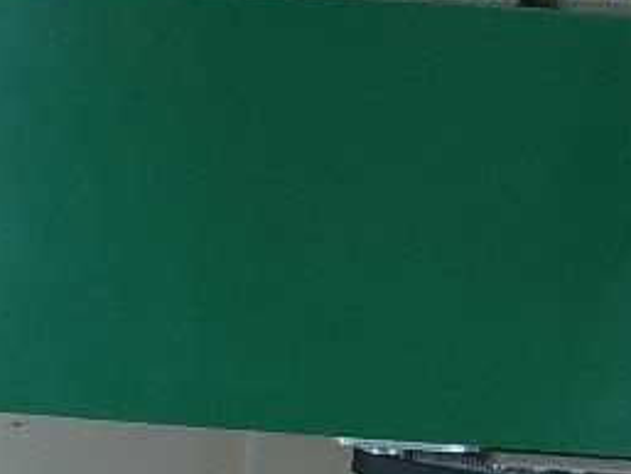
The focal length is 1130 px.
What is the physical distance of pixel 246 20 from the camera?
37.6 cm

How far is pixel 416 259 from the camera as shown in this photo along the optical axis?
0.394m

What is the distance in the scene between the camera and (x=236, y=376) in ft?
1.292

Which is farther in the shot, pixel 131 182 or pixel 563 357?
pixel 563 357

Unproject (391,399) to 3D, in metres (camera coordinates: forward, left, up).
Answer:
(0.400, -0.027, -0.057)

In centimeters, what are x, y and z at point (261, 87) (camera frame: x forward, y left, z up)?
(38.0, 1.8, 4.9)

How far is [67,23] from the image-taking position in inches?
14.56

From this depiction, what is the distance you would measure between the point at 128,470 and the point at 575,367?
7.36 inches

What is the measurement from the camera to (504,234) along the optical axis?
0.396m

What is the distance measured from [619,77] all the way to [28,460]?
0.272 meters

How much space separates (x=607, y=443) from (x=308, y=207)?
13.6 cm

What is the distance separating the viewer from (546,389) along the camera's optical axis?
406 millimetres

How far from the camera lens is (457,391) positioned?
1.321 feet

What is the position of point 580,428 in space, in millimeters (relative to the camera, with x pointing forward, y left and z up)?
(409, -92, -68)

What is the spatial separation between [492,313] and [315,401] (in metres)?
0.067

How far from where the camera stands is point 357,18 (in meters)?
0.380

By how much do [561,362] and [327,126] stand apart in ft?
0.379

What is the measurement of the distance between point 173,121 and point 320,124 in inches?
1.91

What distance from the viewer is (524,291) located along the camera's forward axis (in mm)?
400
